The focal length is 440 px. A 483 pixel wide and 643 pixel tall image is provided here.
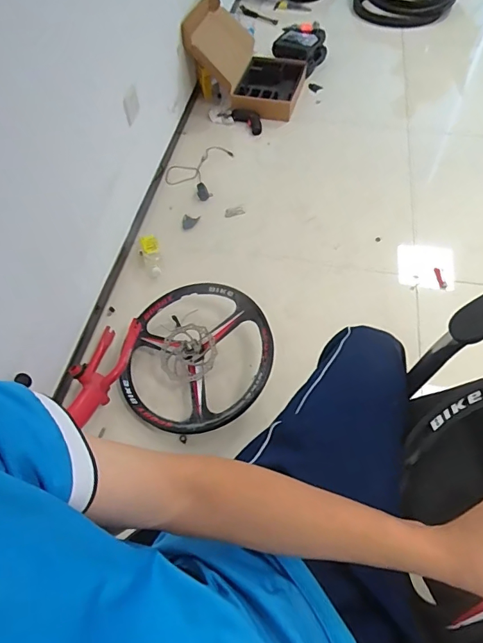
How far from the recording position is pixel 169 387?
3.913ft

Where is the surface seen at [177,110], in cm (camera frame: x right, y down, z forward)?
(-24.8, -82.3, 172.1)

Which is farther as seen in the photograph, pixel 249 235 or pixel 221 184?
pixel 221 184

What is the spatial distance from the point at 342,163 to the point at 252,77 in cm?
70.2

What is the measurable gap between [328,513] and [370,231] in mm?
1210

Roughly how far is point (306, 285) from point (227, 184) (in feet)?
1.714

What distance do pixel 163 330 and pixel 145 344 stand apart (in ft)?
0.291

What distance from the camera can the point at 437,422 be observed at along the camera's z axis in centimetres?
57.8

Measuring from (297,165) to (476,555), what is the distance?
1515 mm

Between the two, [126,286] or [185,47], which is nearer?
[126,286]

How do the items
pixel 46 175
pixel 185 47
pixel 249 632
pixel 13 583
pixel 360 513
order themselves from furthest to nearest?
pixel 185 47
pixel 46 175
pixel 360 513
pixel 249 632
pixel 13 583

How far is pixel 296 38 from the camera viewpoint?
198.1 centimetres

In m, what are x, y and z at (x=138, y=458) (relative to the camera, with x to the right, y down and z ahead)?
(-0.084, 0.111, 0.357)

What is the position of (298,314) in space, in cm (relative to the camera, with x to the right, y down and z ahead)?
(18.6, -2.3, 143.9)

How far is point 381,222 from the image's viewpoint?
1.470 metres

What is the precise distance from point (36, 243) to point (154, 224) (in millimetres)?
758

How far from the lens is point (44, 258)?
2.656 ft

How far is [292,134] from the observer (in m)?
1.835

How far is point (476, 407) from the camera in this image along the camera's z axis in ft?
1.874

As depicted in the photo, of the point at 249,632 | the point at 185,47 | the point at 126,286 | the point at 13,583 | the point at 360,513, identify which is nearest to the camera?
the point at 13,583

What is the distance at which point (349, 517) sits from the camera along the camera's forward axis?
397 mm

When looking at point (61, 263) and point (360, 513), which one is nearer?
point (360, 513)

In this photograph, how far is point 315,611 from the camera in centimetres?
41.2
